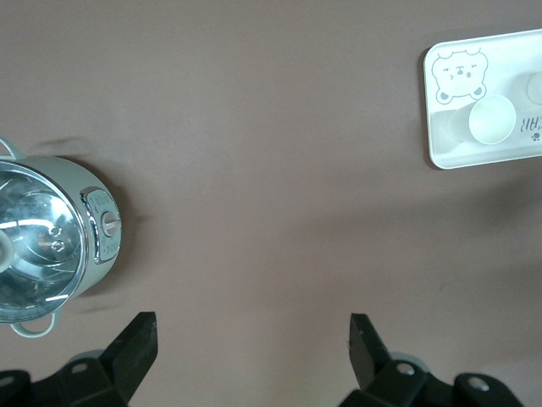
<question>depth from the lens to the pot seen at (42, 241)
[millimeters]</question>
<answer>about 539 millimeters</answer>
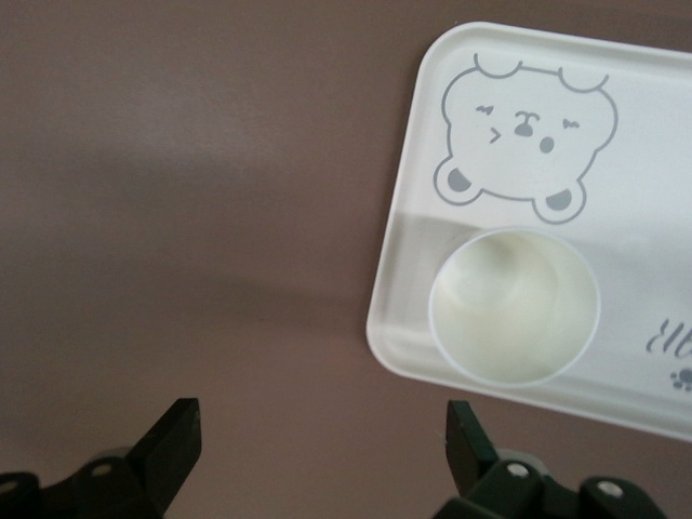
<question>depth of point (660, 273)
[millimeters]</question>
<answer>about 260 millimeters</answer>
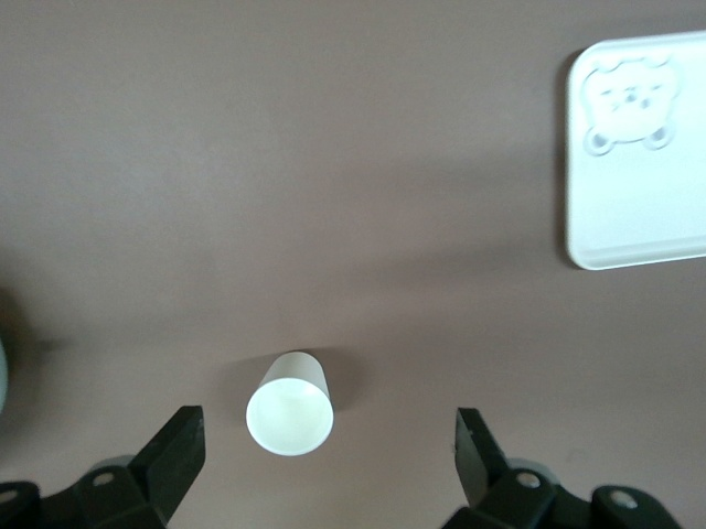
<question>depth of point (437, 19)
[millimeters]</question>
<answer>about 393 millimeters</answer>
